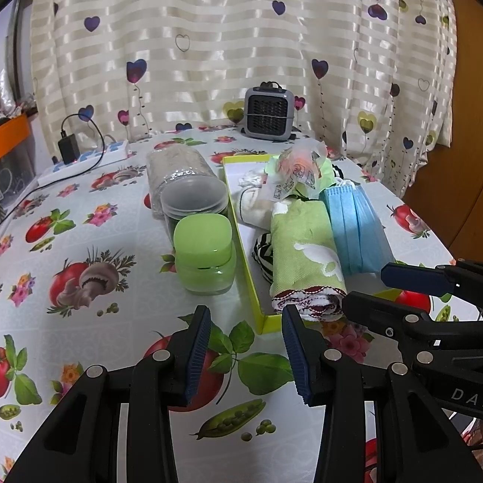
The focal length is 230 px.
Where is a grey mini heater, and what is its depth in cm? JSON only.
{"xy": [268, 104], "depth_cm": 44.8}
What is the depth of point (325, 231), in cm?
18.9
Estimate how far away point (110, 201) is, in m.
0.319
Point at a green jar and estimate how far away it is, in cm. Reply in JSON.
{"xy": [204, 247], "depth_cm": 17.1}
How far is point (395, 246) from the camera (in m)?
0.262
